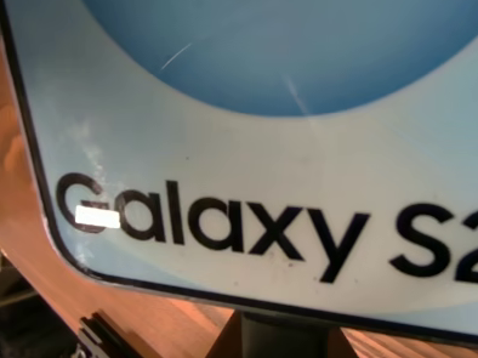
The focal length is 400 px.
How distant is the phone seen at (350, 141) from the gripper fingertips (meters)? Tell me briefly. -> The straight-line distance between the gripper tips and the phone seen at (350, 141) is 0.067 m.
